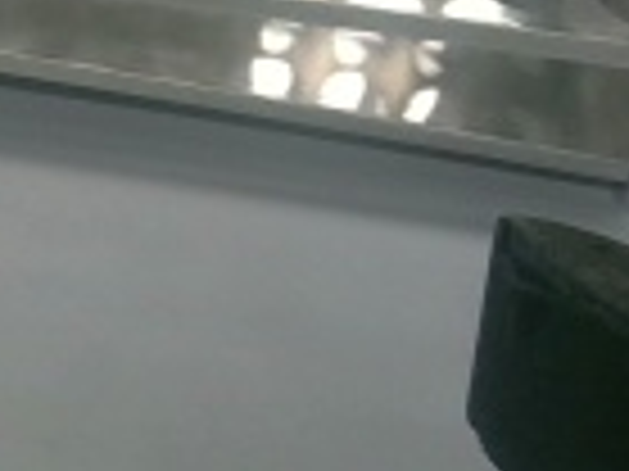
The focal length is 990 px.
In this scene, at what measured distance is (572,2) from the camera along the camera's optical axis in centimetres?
21.3

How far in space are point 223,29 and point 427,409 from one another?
0.10 m

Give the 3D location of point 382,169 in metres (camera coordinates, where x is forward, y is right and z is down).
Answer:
(0.240, 0.014, -0.015)

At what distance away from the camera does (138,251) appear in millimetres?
214

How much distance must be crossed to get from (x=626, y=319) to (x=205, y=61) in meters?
0.16

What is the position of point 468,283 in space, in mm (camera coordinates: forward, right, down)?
(223, 31, 11)

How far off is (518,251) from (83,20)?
0.16 meters

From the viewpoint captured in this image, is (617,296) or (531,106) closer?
(617,296)

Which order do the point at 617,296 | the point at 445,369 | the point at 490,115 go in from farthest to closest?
the point at 490,115 > the point at 445,369 > the point at 617,296

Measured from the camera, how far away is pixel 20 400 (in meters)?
0.19

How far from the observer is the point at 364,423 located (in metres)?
0.20

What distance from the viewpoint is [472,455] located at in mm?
196

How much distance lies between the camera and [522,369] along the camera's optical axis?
10.0cm

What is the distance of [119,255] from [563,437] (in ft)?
0.44

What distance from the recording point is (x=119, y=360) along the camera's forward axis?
0.640 ft

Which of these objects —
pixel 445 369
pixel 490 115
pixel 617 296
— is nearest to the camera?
pixel 617 296

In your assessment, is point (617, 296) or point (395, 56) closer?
point (617, 296)

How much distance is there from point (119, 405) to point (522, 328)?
0.355 ft

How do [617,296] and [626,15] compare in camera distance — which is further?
[626,15]

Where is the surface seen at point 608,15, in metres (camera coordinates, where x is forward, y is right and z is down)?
(0.213, 0.055, -0.042)

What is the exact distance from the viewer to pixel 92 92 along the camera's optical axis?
0.24 m

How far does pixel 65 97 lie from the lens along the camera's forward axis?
0.785 feet

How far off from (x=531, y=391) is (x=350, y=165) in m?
0.14
